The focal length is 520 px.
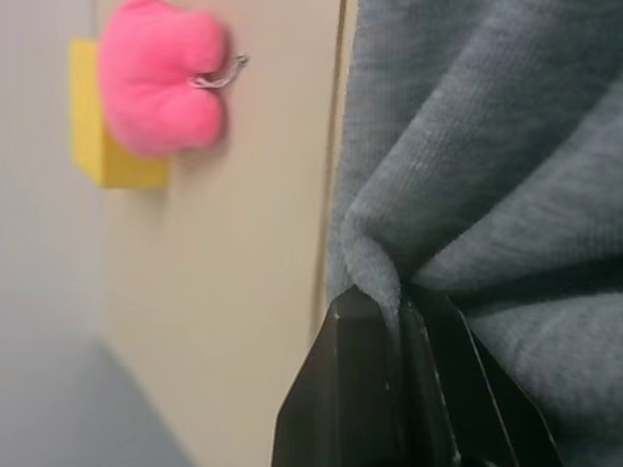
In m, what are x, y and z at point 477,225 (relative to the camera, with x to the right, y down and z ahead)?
(0.027, -0.001, 0.083)

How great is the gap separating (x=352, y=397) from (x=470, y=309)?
32 mm

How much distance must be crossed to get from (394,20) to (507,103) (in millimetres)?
28

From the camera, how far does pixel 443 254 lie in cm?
8.7

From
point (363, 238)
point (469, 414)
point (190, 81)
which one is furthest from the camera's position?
point (190, 81)

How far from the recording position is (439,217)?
3.39 inches

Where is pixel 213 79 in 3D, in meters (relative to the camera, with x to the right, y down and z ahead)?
(-0.046, -0.073, 0.251)

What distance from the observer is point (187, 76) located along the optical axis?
0.251 metres

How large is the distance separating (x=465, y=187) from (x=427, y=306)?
0.067 feet

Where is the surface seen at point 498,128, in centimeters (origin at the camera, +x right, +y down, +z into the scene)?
(2.7, -1.5, 7.6)

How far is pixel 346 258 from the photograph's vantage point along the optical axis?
9.4cm

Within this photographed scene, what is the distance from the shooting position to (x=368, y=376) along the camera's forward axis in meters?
0.066

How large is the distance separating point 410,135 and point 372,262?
0.022m

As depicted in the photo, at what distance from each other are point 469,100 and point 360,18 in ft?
0.109

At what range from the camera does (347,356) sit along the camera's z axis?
0.229 feet

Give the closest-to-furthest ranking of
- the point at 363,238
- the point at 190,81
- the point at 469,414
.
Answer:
the point at 469,414, the point at 363,238, the point at 190,81

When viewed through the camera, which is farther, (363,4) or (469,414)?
(363,4)

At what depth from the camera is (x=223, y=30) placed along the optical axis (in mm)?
242

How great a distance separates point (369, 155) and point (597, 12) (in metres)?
0.043

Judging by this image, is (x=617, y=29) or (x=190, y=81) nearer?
(x=617, y=29)

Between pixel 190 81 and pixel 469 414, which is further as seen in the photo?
pixel 190 81

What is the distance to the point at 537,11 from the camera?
67 millimetres

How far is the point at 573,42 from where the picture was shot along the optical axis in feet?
0.218
